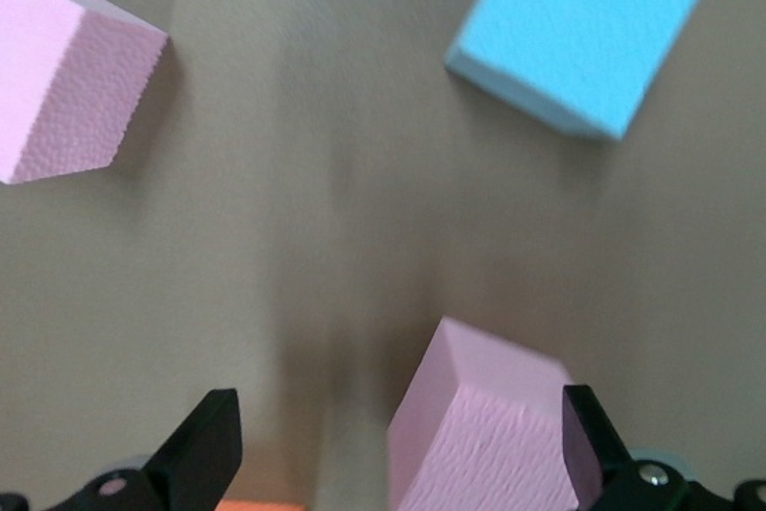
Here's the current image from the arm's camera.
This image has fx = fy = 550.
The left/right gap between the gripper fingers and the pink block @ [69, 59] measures 0.102 m to the left.
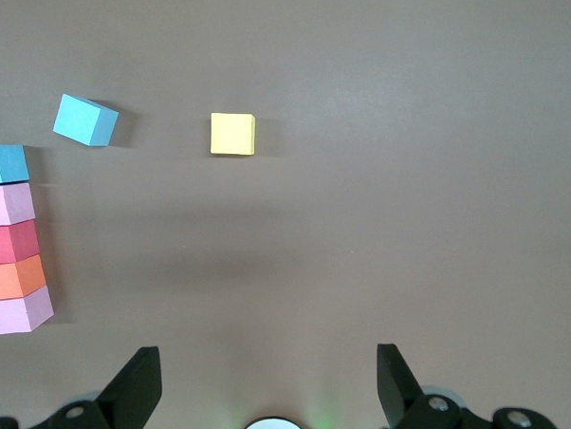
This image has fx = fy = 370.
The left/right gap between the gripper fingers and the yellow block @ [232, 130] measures 0.077 m to the left.
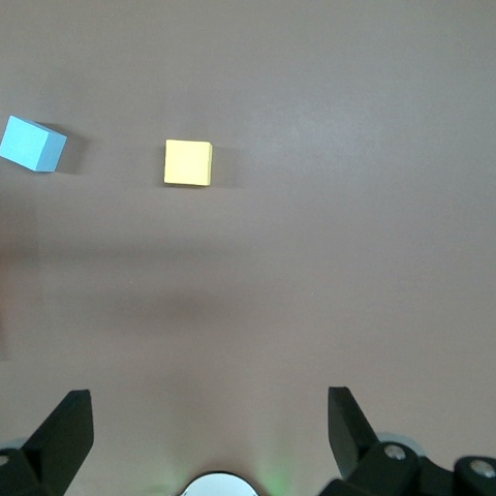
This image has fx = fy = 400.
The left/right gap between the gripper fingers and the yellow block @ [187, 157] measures 0.055 m to the left.
